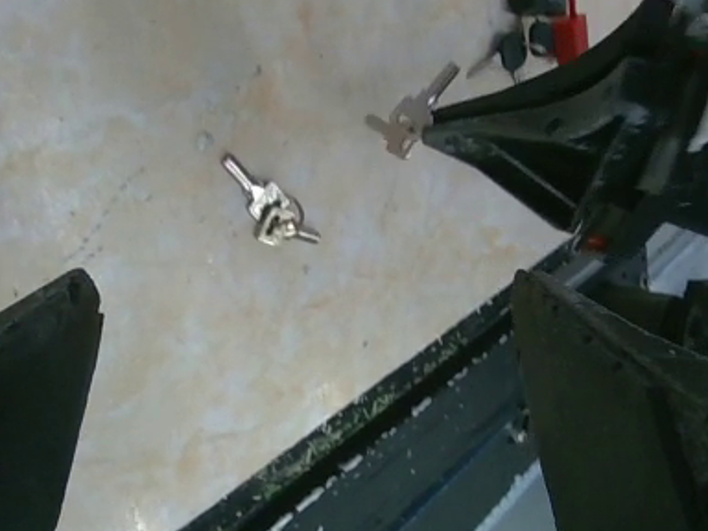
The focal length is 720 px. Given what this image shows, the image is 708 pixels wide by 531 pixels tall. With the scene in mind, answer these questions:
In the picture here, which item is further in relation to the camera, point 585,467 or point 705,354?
point 705,354

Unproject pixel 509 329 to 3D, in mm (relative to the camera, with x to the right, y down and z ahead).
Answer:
(110, 44, 527)

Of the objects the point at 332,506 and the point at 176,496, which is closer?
the point at 176,496

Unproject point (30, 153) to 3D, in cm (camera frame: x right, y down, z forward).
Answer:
(-11.6, -4.0, 24.8)

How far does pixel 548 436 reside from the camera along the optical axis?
13.0 cm

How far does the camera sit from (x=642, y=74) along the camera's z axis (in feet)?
0.776

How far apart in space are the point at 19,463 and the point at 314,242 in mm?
261

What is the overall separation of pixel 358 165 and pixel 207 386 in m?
0.138

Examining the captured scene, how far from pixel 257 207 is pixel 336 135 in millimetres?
63

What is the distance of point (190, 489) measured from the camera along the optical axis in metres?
0.330

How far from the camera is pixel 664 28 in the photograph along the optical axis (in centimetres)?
24.2

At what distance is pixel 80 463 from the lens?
28.5 centimetres

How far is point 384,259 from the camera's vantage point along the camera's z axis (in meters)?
0.407

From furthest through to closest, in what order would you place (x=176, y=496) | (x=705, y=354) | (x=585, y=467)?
(x=705, y=354) > (x=176, y=496) > (x=585, y=467)

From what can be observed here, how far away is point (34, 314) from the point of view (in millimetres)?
115

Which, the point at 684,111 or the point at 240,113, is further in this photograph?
the point at 240,113

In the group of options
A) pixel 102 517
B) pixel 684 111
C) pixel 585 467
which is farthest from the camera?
pixel 102 517

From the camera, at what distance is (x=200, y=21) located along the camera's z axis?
0.292 m

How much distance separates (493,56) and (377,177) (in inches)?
5.19

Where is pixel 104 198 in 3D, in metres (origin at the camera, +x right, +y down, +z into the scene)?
(-0.098, -0.026, 0.273)

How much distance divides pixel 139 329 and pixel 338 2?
185 millimetres

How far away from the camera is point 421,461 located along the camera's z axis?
459 millimetres

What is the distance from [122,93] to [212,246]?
79mm
